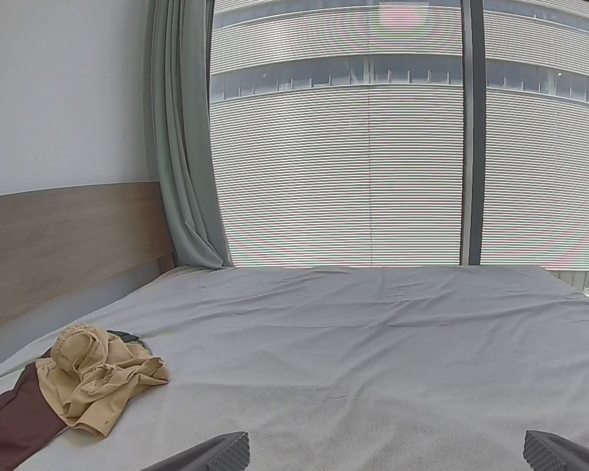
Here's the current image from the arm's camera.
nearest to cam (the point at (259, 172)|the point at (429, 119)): The point at (429, 119).
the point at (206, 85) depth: 157 centimeters.
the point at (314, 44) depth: 149 centimeters.
